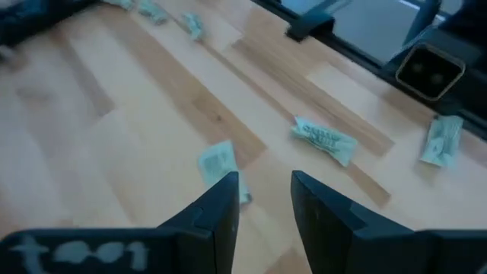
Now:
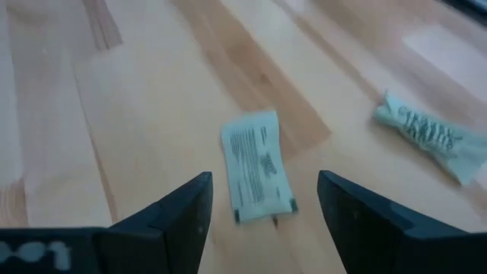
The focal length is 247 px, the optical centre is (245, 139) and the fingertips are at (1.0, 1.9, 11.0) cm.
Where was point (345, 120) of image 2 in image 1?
[274, 138]
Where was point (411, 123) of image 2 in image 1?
[310, 134]
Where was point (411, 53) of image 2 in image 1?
[311, 86]
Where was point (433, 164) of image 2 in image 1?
[328, 157]
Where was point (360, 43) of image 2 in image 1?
[279, 83]
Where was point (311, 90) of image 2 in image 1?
[251, 122]
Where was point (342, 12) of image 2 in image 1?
[266, 62]
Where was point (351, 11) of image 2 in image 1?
[272, 61]
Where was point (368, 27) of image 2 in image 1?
[284, 71]
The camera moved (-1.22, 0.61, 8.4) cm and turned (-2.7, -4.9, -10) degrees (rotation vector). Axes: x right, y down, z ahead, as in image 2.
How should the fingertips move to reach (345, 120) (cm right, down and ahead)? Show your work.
Match in image 1: (274, 138)
Lens distortion: small
With the camera's turn undone = (274, 138) rotated by (2.7, 4.9, 10) degrees = (296, 133)
Disparity in x = 296 - 345 = -49 px
Pixels from centre = 296 - 245 = 51 px
Depth = (focal length * move right - pixels from centre * move ahead) / disparity = (247 * (-1.22) - 51 * 8.4) / (-49) = (-301.34 - 428.4) / (-49) = -729.74 / (-49) = 14.9 cm
Right of the camera = (x - centre x) * depth / focal length = (345 - 245) * 14.9 / 247 = 6.0 cm
Down from the camera = (y - centre y) * depth / focal length = (120 - 139) * 14.9 / 247 = -1.1 cm
From the fingertips = (right, down, depth) - fingertips = (6.0, -1.1, 14.9) - (1.0, 1.9, 11.0) = (5.0, -3.0, 3.9) cm
If I closed now, would that point be between the fingertips? no
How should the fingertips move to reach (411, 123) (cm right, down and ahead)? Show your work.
Match in image 1: (310, 134)
Lens distortion: small
With the camera's turn undone = (310, 134) rotated by (2.7, 4.9, 10) degrees = (334, 136)
Disparity in x = 334 - 411 = -77 px
Pixels from centre = 334 - 245 = 89 px
Depth = (focal length * move right - pixels from centre * move ahead) / disparity = (247 * (-1.22) - 89 * 8.4) / (-77) = (-301.34 - 747.6) / (-77) = -1048.94 / (-77) = 13.6 cm
Right of the camera = (x - centre x) * depth / focal length = (411 - 245) * 13.6 / 247 = 9.1 cm
Down from the camera = (y - centre y) * depth / focal length = (123 - 139) * 13.6 / 247 = -0.9 cm
From the fingertips = (right, down, depth) - fingertips = (9.1, -0.9, 13.6) - (1.0, 1.9, 11.0) = (8.1, -2.8, 2.6) cm
If I closed now, would that point be between the fingertips? no
